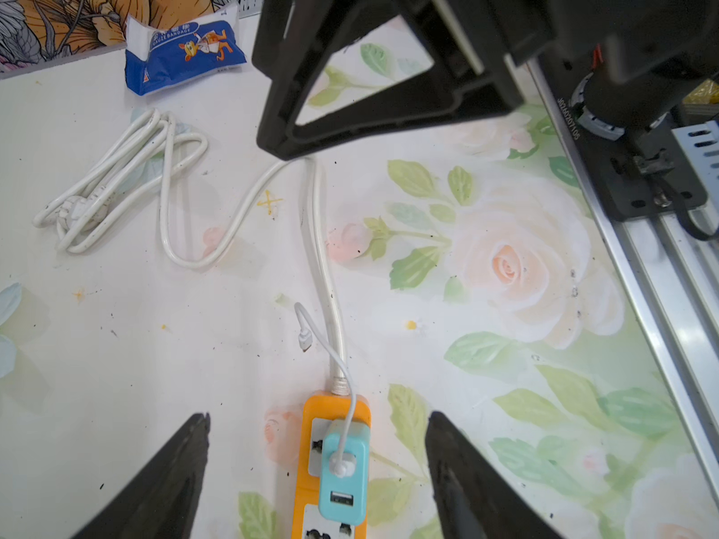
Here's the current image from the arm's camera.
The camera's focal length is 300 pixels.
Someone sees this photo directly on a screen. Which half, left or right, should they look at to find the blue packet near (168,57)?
left
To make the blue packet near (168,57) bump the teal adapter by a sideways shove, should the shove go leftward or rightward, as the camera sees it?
rightward
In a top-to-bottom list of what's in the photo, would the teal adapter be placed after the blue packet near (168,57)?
yes
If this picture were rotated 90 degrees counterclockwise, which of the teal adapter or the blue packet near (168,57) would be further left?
the blue packet
